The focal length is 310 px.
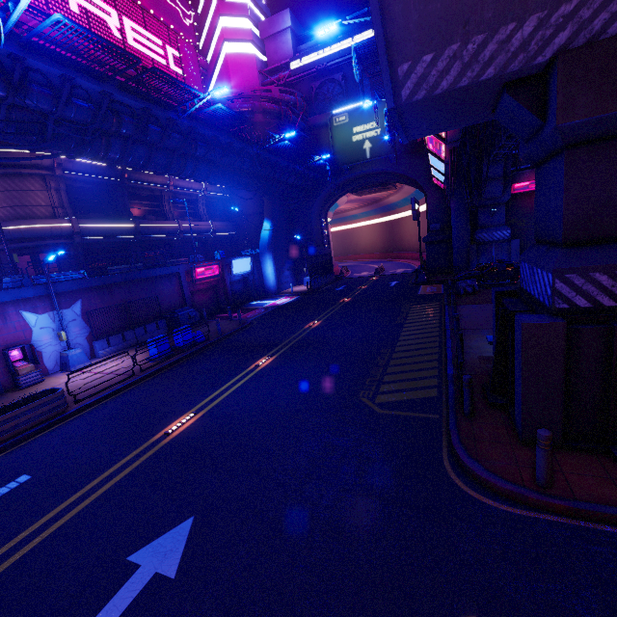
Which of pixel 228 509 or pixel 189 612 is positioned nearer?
pixel 189 612

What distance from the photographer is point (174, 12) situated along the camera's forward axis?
3078 cm

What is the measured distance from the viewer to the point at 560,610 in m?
3.93

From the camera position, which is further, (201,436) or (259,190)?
(259,190)

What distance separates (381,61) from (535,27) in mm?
2527

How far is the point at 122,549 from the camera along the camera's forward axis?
5672mm

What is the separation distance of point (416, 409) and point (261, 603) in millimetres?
5914

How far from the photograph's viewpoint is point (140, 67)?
88.6 feet

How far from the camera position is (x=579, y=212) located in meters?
6.11

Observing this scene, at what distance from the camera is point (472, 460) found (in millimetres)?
6371

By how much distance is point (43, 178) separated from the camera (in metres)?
21.6

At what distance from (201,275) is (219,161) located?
32.2 ft

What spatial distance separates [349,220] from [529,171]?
45.9 metres

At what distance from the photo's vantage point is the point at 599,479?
18.1 ft

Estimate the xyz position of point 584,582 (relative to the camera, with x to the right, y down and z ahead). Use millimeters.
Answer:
(3753, 3726, 4191)

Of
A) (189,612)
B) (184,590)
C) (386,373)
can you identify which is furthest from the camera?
(386,373)

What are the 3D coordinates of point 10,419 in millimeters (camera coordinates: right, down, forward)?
(-9611, 3587, 9938)

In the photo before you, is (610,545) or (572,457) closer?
(610,545)

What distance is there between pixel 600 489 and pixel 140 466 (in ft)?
32.2

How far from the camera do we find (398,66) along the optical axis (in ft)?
19.6

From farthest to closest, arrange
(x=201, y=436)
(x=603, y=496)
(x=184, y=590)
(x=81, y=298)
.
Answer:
(x=81, y=298) → (x=201, y=436) → (x=603, y=496) → (x=184, y=590)

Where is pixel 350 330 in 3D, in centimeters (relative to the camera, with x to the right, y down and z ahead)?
(237, 123, 1744)

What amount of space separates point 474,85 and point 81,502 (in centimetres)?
1225
